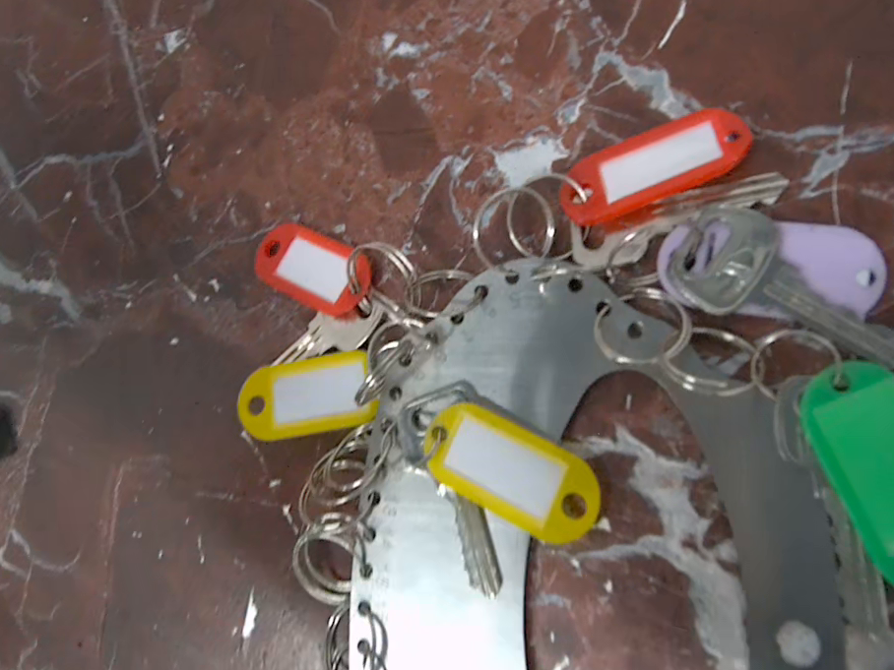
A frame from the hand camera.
**Question:** With y measured upward from the image's bottom edge, which of the red key located at 300,258 or the tag located at 497,463 comes first when sorting by y ascending?
A) the red key
B) the tag
**Answer:** B

**Question:** With pixel columns counted from the left edge, is the centre column minus the red key located at 300,258's column positive or negative?
A) positive
B) negative
**Answer:** A

**Question:** If the tag located at 497,463 and the red key located at 300,258 are sorted by x with reverse=False, which ends up last, the tag located at 497,463 or the red key located at 300,258?
A) the tag
B) the red key
**Answer:** A

**Question:** To guard the yellow key located at 293,397 against a sideways collision with the tag located at 497,463, on which side of the yellow key located at 293,397 should a bumper go, left or right?
A) right
B) left
**Answer:** A

**Question:** With y measured upward from the image's bottom edge, which of the yellow key located at 293,397 or the red key located at 300,258 comes first when sorting by y ascending?
A) the yellow key
B) the red key
**Answer:** A

